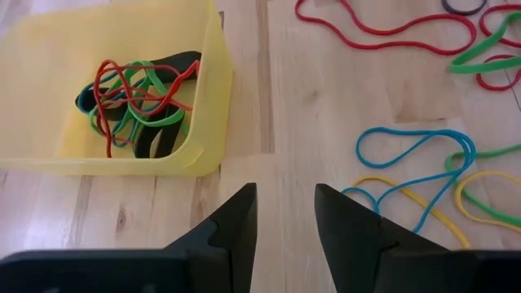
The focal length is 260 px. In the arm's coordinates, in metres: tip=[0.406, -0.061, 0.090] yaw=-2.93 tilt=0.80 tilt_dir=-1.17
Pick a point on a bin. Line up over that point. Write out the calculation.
Bin: at (207, 97)
Spot straight below the gripper: (299, 224)
Gap right in the picture ≈ -0.049 m
Gap up in the picture ≈ 0.071 m
Picture right, in the arm's axes = (cos(yaw), sin(yaw)) = (cos(-2.93), sin(-2.93)) = (-0.978, -0.210)
Picture up, in the arm's axes = (-sin(yaw), cos(yaw)) = (0.210, -0.978)
Move = gap right · picture right + gap up · picture up = -0.049 · (-0.978, -0.210) + 0.071 · (0.210, -0.978) = (0.063, -0.059) m
Target = tip + move = (0.406, -0.061) + (0.063, -0.059) = (0.469, -0.120) m
Distance to move = √(0.063² + (-0.059)²) = 0.086 m
Lined up to begin with (within 0.02 m)? 0.086 ≥ 0.02, so no
